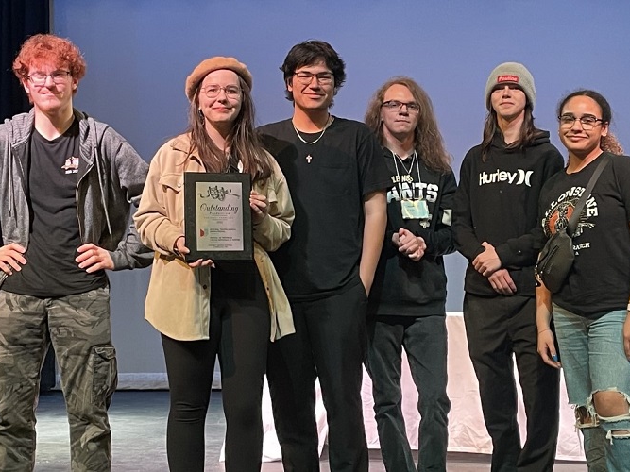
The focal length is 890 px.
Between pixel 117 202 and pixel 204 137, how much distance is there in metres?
0.45

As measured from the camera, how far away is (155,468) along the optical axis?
12.5ft

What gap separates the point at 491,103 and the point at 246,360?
1.28 m

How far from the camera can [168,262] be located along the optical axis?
2.45 metres

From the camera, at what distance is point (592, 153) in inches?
109

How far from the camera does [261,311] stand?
2.45m

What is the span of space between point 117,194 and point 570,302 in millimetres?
1425

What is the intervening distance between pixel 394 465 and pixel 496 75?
1358mm

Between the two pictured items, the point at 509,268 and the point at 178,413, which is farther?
the point at 509,268

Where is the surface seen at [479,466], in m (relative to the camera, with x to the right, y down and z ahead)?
(0.73, 1.03, 4.00)

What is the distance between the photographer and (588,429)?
8.96ft

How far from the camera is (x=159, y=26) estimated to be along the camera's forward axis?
6.28 meters

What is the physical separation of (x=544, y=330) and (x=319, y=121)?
0.97 metres

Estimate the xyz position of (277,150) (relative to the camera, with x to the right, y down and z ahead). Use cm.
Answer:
(-12, -26, 274)

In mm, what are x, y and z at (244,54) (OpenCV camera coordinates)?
(-487, -1250, 6139)

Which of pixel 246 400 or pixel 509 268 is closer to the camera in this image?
pixel 246 400

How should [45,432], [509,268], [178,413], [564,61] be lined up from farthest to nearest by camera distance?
[564,61] → [45,432] → [509,268] → [178,413]

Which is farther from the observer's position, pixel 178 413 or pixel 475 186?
pixel 475 186

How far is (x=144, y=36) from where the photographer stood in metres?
6.29

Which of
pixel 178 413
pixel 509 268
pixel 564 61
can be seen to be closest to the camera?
pixel 178 413

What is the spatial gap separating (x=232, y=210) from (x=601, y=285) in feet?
3.64

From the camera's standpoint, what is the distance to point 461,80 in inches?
231

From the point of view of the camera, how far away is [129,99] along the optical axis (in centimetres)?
634
